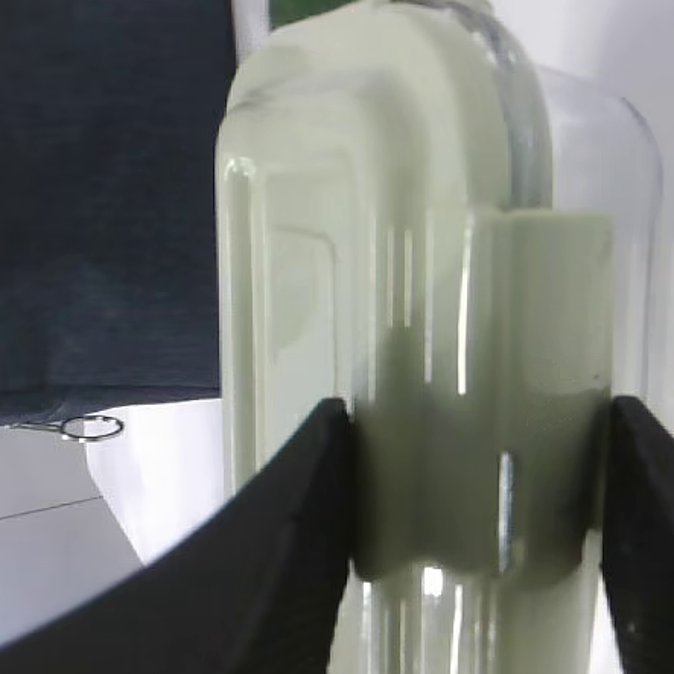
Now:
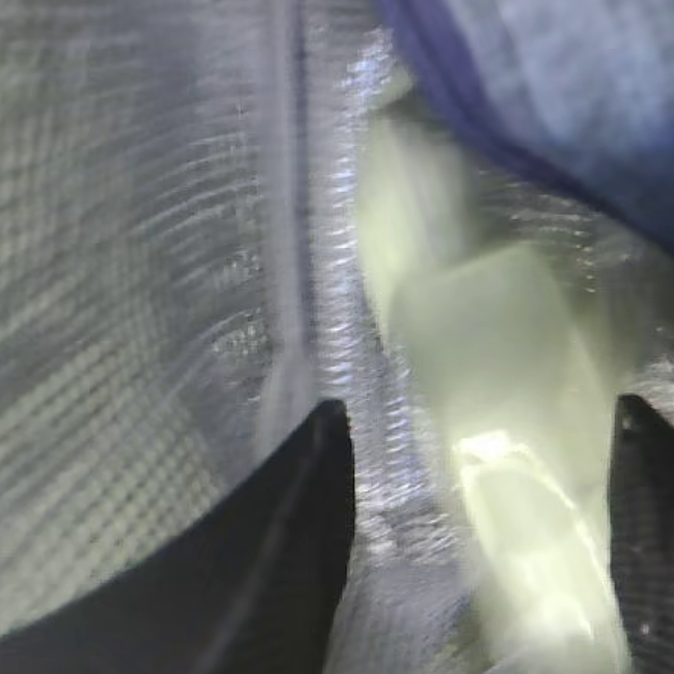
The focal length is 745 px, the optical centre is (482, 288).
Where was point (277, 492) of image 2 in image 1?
on the gripper
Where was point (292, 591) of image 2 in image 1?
on the gripper
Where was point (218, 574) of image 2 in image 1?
on the gripper
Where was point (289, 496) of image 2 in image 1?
on the gripper
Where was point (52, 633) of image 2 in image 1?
on the gripper
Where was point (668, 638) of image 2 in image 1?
on the gripper
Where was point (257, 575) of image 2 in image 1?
on the gripper
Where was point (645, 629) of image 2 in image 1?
on the gripper
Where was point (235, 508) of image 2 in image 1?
on the gripper
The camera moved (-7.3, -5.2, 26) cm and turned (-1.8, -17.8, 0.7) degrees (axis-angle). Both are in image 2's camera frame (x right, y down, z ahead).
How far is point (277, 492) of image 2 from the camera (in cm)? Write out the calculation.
Same point in image 1: it moves with the camera, so can't triangulate
Depth by eye ≈ 8.8 cm
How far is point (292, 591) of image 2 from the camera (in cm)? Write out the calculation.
Same point in image 1: it moves with the camera, so can't triangulate
Depth by eye ≈ 8.4 cm
